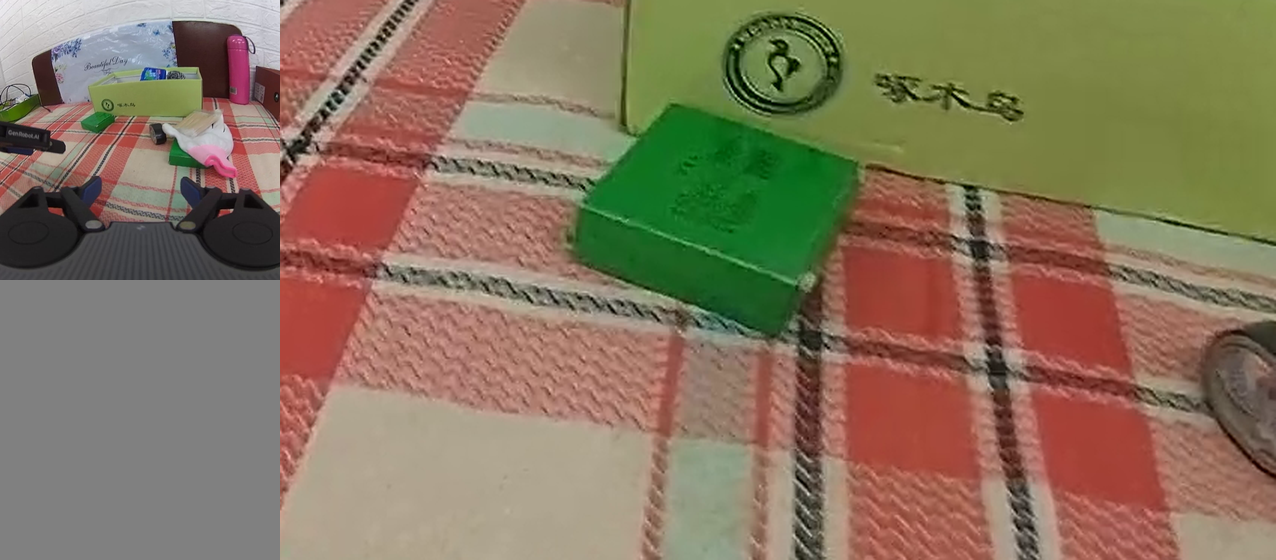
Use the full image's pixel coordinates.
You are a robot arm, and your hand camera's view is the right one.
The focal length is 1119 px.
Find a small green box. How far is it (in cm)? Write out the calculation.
Pixel: (717, 213)
Endpoints: (609, 171), (826, 255)
Size in pixels = √((826 - 609)² + (255 - 171)²) = 233 px
Real size ≈ 6.3 cm
Distance = focal length · real size / size in pixels = 1119 · 6.3 / 233 = 30.3 cm
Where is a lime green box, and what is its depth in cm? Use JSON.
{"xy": [1060, 83], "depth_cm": 31.3}
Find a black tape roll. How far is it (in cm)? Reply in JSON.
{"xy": [1272, 398], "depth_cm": 26.4}
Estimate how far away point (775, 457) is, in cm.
25.3
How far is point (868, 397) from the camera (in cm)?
27.1
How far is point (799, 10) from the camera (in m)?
0.307
